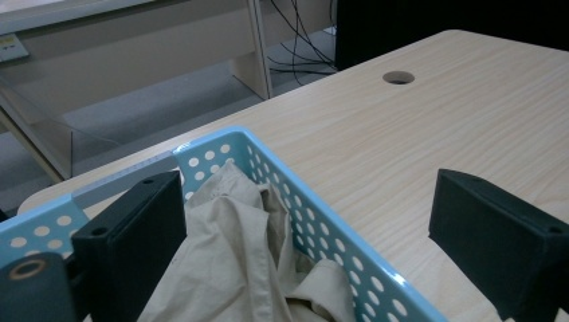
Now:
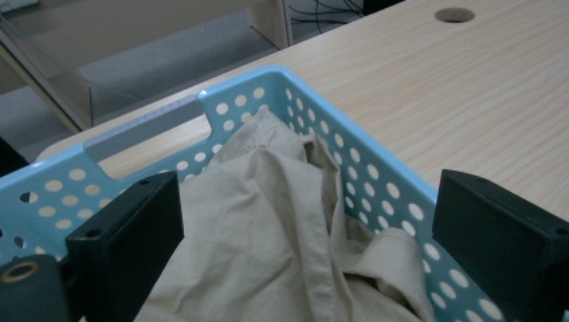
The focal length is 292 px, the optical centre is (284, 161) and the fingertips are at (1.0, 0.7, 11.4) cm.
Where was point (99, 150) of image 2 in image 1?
[86, 199]
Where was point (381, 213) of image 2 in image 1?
[321, 248]
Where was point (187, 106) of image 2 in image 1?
[163, 161]
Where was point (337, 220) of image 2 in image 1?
[285, 254]
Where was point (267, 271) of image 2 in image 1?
[223, 298]
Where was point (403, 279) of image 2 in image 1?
[329, 300]
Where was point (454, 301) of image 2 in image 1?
[375, 318]
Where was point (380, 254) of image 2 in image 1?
[314, 280]
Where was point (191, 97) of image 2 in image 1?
[167, 153]
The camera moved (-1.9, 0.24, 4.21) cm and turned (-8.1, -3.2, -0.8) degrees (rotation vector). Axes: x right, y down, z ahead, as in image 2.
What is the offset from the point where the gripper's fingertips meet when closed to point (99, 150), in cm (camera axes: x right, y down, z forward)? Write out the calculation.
Same point in image 1: (86, 199)
Lens distortion: small, but the parallax is too slight for a reliable depth
Depth by eye ≈ 19.0 cm
Right of the camera = (x − centre x) × depth ÷ focal length = (99 − 284) × 19.0 ÷ 292 = -12.0 cm
Down from the camera = (y − centre y) × depth ÷ focal length = (150 − 161) × 19.0 ÷ 292 = -0.7 cm
From the fingertips = (right, down, depth) − fingertips = (-12.0, -0.7, 19.0) − (1.0, 0.7, 11.4) = (-13.0, -1.4, 7.6) cm
Between the fingers? no
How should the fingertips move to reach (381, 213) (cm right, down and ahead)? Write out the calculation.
Same point in image 1: (321, 248)
Lens distortion: small
Without the rotation = (321, 248) rotated by (8.1, 3.2, 0.8) degrees = (335, 206)
Parallax in x = 335 − 381 = -46 px
Pixels from centre = 335 − 284 = 51 px
Depth = (focal length × move right − pixels from centre × move ahead) ÷ parallax = (292 × (-1.9) − 51 × 4.21) ÷ (-46) = (-554.8 − 214.71) ÷ (-46) = -769.51 ÷ (-46) = 16.7 cm
Right of the camera = (x − centre x) × depth ÷ focal length = (381 − 284) × 16.7 ÷ 292 = 5.5 cm
Down from the camera = (y − centre y) × depth ÷ focal length = (213 − 161) × 16.7 ÷ 292 = 3.0 cm
From the fingertips = (right, down, depth) − fingertips = (5.5, 3.0, 16.7) − (1.0, 0.7, 11.4) = (4.5, 2.3, 5.3) cm
Between the fingers? no
